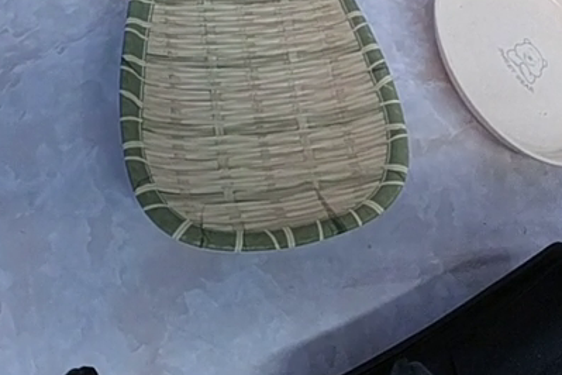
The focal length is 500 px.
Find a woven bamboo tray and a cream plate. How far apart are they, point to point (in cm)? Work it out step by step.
Woven bamboo tray: at (264, 131), depth ≈ 31.3 cm
Cream plate: at (530, 59), depth ≈ 36.2 cm
Offset across the image ≈ 23.5 cm
Depth offset = 36.2 - 31.3 = 4.9 cm
Straight-line distance = √(offset across the image² + depth offset²) = √(23.5² + 4.9²) = 24.0 cm
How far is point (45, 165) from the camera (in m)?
0.297
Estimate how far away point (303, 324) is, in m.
0.284
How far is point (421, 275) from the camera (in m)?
0.301
